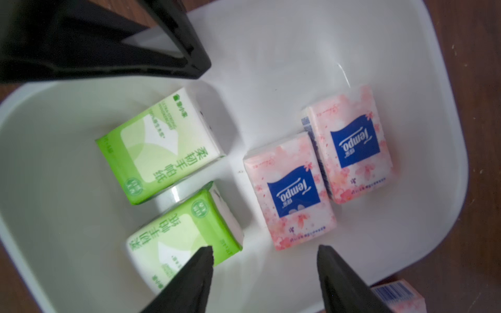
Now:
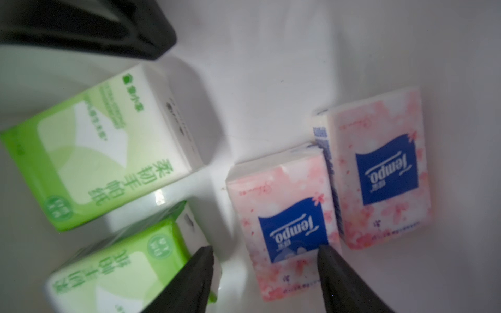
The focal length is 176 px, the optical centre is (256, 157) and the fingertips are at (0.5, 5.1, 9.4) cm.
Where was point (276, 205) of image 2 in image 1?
[279, 173]
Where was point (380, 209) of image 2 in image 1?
[354, 170]
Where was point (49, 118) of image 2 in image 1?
[128, 127]
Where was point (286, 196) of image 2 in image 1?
[285, 165]
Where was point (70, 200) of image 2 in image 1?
[141, 180]
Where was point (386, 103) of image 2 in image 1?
[347, 95]
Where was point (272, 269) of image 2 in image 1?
[280, 223]
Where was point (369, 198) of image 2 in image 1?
[344, 162]
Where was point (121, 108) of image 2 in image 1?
[173, 116]
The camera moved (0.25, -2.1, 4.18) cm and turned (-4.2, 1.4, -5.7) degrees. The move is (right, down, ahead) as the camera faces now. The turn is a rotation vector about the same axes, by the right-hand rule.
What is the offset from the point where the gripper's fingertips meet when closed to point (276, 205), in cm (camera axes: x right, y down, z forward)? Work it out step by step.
Same point in image 1: (279, 173)
Lens distortion: small
Corrected for the turn = (279, 173) rotated by (4.2, -1.4, 5.7) degrees = (274, 162)
Shift in y = 162 - 205 = -43 px
Pixels from centre = 162 - 157 = 5 px
Depth = (focal length × move down - pixels from centre × move ahead) / shift = (176 × (-2.1) - 5 × 4.18) / (-43) = (-369.6 - 20.9) / (-43) = -390.5 / (-43) = 9.1 cm
Right of the camera ≈ 1.0 cm
Down from the camera ≈ 2.3 cm
From the fingertips = (right, down, depth) - fingertips = (1.0, 2.3, 9.1) - (0.5, 5.1, 9.4) = (0.5, -2.8, -0.3) cm
Would the fingertips close on that exact spot? no
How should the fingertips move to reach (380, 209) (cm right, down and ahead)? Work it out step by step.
Same point in image 1: (354, 170)
Lens distortion: small
Corrected for the turn = (354, 170) rotated by (4.2, -1.4, 5.7) degrees = (347, 166)
Shift in y = 166 - 209 = -43 px
Pixels from centre = 166 - 157 = 9 px
Depth = (focal length × move down - pixels from centre × move ahead) / shift = (176 × (-2.1) - 9 × 4.18) / (-43) = (-369.6 - 37.62) / (-43) = -407.22 / (-43) = 9.5 cm
Right of the camera = (x - centre x) × depth / focal length = (380 - 256) × 9.5 / 176 = 6.7 cm
Down from the camera = (y - centre y) × depth / focal length = (209 - 157) × 9.5 / 176 = 2.8 cm
From the fingertips = (right, down, depth) - fingertips = (6.7, 2.8, 9.5) - (0.5, 5.1, 9.4) = (6.2, -2.3, 0.1) cm
Would the fingertips close on that exact spot? no
